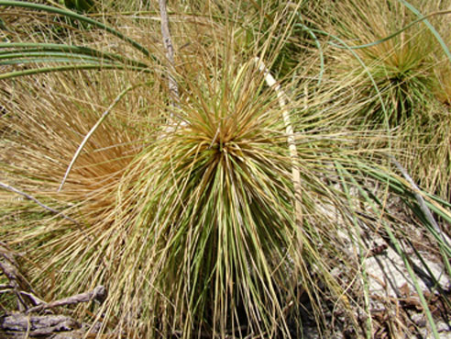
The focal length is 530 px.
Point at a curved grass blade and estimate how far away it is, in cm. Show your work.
Pixel: (94, 129)
Opposite edges: (58, 191), (138, 84)
Size in pixels = √((138 − 58)² + (191 − 84)²) = 134 px
Actual size ≈ 22.2 cm
Distance = focal length × actual size / size in pixels = 530 × 22.2 / 134 = 87.8 cm
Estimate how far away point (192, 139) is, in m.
0.908
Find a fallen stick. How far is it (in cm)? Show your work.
Pixel: (73, 299)
Opposite edges: (27, 310), (105, 292)
Size in pixels = √((105 − 27)² + (310 − 292)²) = 80 px
Actual size ≈ 13.5 cm
Distance = focal length × actual size / size in pixels = 530 × 13.5 / 80 = 89.4 cm
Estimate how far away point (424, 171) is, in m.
1.274
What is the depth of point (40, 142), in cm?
103.0
